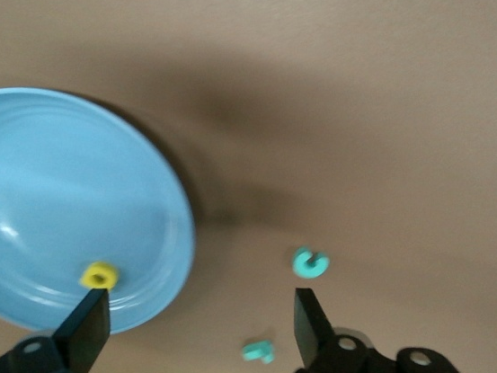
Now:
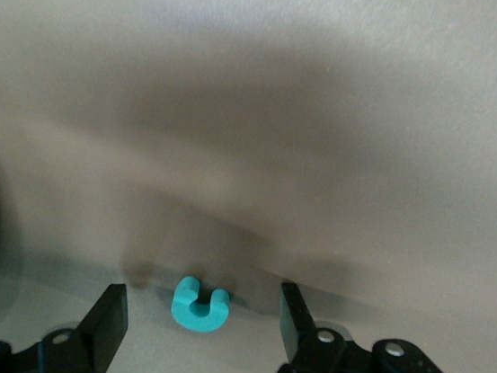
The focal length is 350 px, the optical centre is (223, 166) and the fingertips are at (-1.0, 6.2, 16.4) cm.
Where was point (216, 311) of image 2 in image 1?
[321, 263]
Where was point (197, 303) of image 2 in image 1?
[309, 260]
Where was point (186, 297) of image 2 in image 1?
[303, 257]
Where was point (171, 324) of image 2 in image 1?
[288, 278]
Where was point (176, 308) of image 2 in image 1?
[295, 265]
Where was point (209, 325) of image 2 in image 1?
[317, 272]
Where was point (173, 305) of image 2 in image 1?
[293, 263]
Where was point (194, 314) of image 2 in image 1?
[307, 267]
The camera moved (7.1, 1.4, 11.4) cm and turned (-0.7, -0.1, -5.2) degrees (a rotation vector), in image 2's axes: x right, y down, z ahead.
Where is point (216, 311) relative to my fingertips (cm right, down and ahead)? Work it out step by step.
Same point in image 1: (321, 263)
Lens distortion: small
Corrected for the turn = (321, 263) rotated by (0.7, 0.1, 5.2) degrees = (312, 267)
Parallax in x = 312 - 216 = 96 px
Pixels from centre = 312 - 223 = 89 px
Depth = (focal length * move right - pixels from centre * move ahead) / parallax = (350 * 7.1 - 89 * 11.4) / 96 = (2485 - 1014.6) / 96 = 1470.4 / 96 = 15.3 cm
Right of the camera = (x - centre x) * depth / focal length = (216 - 223) * 15.3 / 350 = -0.3 cm
Down from the camera = (y - centre y) * depth / focal length = (311 - 166) * 15.3 / 350 = 6.3 cm
Offset = (right, down, depth) - fingertips = (-0.3, 6.3, 15.3) - (-1.0, 6.2, 16.4) = (0.7, 0.1, -1.1) cm
Between the fingers? yes
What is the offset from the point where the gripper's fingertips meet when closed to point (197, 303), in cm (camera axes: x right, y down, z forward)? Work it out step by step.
Same point in image 1: (309, 260)
Lens distortion: small
Corrected for the turn = (309, 260) rotated by (0.7, 0.1, 5.2) degrees = (301, 263)
Parallax in x = 301 - 197 = 104 px
Pixels from centre = 301 - 223 = 78 px
Depth = (focal length * move right - pixels from centre * move ahead) / parallax = (350 * 7.1 - 78 * 11.4) / 104 = (2485 - 889.2) / 104 = 1595.8 / 104 = 15.3 cm
Right of the camera = (x - centre x) * depth / focal length = (197 - 223) * 15.3 / 350 = -1.1 cm
Down from the camera = (y - centre y) * depth / focal length = (303 - 166) * 15.3 / 350 = 6.0 cm
Offset = (right, down, depth) - fingertips = (-1.1, 6.0, 15.3) - (-1.0, 6.2, 16.4) = (-0.1, -0.2, -1.1) cm
Between the fingers? yes
